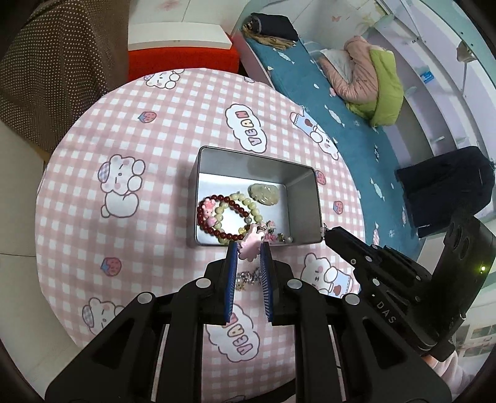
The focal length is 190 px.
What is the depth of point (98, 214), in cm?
16.9
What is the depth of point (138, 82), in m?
0.228
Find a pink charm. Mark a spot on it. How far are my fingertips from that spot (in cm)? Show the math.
Where the fingertips would meet: pixel (247, 249), depth ≈ 13.1 cm
Pink charm: pixel (250, 244), depth ≈ 13.2 cm
Forward = object depth - fingertip depth = 13.2 - 13.1 = 0.1 cm
Right of the fingertips ≈ 0.2 cm
Down from the fingertips ≈ -0.3 cm
Straight-line distance = √(forward² + right² + down²) = √(0.1² + 0.2² + (-0.3)²) = 0.4 cm
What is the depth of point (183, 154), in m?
0.234
